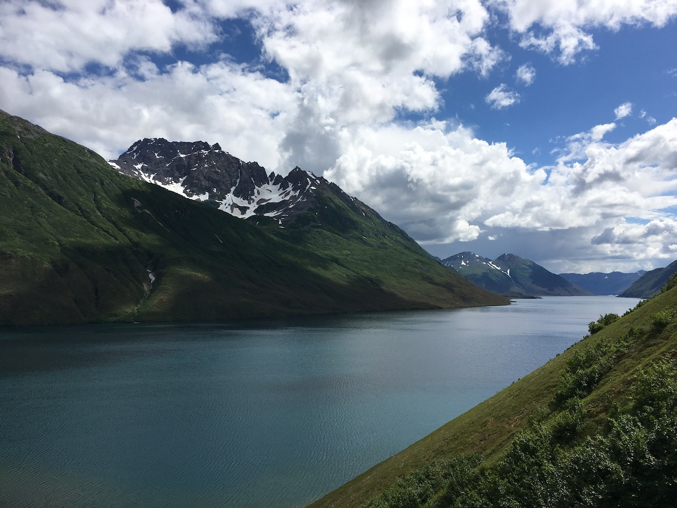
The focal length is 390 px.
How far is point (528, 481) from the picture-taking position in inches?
692

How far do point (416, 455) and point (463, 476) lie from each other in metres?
13.9

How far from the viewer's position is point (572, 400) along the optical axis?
2211cm

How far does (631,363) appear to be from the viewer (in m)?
22.8

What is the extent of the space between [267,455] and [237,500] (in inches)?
398

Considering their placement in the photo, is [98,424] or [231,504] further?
[98,424]

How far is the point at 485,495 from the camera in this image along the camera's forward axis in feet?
63.2

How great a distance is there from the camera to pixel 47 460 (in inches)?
1880

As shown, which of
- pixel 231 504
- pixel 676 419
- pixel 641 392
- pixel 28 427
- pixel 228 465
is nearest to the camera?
pixel 676 419

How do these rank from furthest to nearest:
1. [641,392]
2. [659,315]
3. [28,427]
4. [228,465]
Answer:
1. [28,427]
2. [228,465]
3. [659,315]
4. [641,392]

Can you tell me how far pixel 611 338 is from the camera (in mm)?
30031

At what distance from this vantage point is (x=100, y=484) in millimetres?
42500

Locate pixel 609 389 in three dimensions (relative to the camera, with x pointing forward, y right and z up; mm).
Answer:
(20969, 14580, -7298)

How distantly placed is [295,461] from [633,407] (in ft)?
133

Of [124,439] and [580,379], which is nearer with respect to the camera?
[580,379]

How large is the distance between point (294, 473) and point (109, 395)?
50760 mm

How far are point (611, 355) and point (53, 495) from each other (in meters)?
52.4

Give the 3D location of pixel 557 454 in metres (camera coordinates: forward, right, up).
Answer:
(18.08, 10.16, -9.30)

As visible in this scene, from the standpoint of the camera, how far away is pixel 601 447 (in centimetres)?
1606

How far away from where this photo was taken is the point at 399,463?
36.4 meters

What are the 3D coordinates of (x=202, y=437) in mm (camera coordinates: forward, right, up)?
(55656, -19451, -26216)

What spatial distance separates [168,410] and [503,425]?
59.6m

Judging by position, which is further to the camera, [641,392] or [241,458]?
[241,458]
